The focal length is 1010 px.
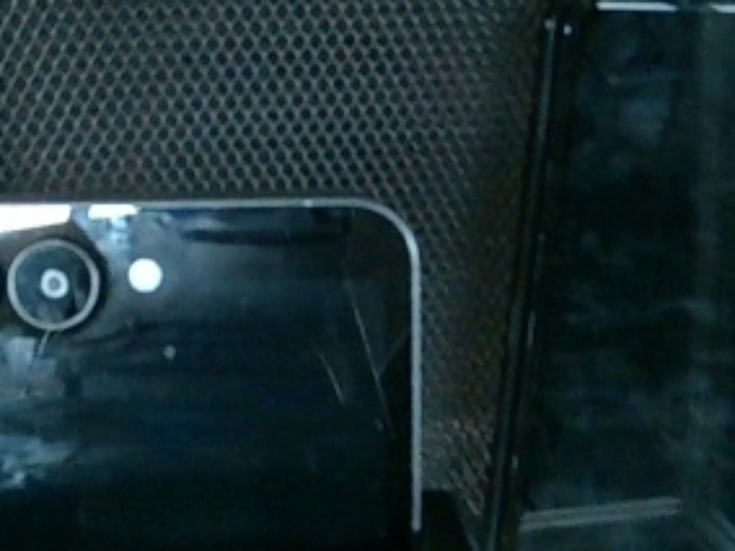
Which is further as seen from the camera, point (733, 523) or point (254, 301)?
point (733, 523)

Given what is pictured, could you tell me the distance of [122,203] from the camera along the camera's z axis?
135mm

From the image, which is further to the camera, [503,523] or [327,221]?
[503,523]

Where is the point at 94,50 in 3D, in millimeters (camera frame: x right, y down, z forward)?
(-56, -46, 199)

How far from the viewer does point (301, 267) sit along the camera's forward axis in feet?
0.458

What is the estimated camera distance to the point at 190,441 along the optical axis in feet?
0.462

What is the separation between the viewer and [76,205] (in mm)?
133

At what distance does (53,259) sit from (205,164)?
8.6cm

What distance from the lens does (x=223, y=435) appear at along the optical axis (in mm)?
141

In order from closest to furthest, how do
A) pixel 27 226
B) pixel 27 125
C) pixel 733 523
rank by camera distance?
pixel 27 226
pixel 27 125
pixel 733 523

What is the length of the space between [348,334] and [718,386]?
0.119 metres

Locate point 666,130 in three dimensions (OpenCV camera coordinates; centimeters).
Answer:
(5.9, -2.9, 20.6)

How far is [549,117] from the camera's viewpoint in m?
0.202

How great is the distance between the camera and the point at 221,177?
0.716 feet

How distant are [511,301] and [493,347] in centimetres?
1.6

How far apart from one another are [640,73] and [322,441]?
4.06 inches

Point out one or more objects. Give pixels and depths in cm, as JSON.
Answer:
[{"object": "long black phone", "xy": [713, 288], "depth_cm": 22.2}, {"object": "small squarish black phone", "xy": [153, 415], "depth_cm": 13.9}]

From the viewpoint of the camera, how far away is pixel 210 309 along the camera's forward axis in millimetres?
138
